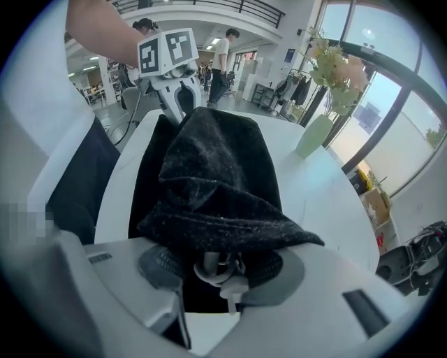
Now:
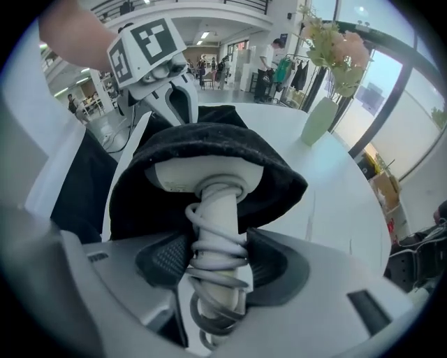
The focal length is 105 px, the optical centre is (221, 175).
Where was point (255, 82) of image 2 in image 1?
[258, 93]
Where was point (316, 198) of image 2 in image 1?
[305, 207]
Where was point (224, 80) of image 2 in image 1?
[228, 88]
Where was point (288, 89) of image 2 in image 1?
[289, 102]
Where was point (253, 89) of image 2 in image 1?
[255, 100]
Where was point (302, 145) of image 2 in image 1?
[297, 157]
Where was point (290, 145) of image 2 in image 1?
[285, 156]
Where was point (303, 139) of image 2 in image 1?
[298, 152]
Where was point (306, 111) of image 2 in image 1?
[304, 125]
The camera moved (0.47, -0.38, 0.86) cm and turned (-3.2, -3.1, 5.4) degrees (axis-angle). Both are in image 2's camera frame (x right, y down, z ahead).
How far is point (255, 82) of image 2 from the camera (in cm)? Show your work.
In image 1: (258, 93)
Lens distortion: too large to triangulate
Depth ≈ 260.0 cm
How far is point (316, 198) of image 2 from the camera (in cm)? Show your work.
In image 1: (305, 207)
Lens distortion: too large to triangulate
Depth ≈ 14.4 cm
